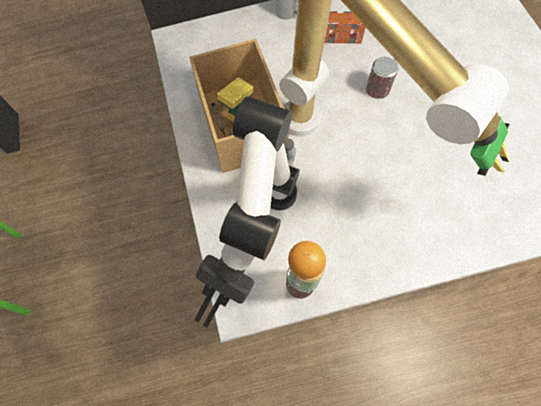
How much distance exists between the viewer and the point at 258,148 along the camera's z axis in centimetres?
72.0

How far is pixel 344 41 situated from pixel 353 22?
0.071 meters

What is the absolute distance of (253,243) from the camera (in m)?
0.691

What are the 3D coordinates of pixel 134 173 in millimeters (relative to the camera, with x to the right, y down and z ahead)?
(-677, -147, 2109)

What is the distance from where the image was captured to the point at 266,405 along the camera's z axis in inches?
67.00

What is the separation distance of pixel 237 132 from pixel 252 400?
1324 millimetres

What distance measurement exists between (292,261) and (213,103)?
0.671 metres

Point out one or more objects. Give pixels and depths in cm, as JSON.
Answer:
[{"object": "sponge", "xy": [234, 93], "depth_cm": 118.1}, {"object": "mug", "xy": [286, 9], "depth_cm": 144.9}, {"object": "can", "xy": [382, 77], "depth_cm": 126.3}, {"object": "box", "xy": [344, 28], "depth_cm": 138.4}]

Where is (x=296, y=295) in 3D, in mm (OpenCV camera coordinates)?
(64, 229, 1082)

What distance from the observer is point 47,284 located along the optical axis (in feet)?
6.204

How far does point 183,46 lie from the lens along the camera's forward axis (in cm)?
145.2

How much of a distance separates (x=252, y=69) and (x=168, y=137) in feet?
3.186

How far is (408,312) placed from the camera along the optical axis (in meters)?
1.842

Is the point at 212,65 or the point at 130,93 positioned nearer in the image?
the point at 212,65

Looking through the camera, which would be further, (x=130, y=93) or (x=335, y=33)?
(x=130, y=93)

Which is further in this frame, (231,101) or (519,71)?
(519,71)

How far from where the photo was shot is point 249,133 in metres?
0.729

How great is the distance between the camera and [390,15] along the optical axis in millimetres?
752
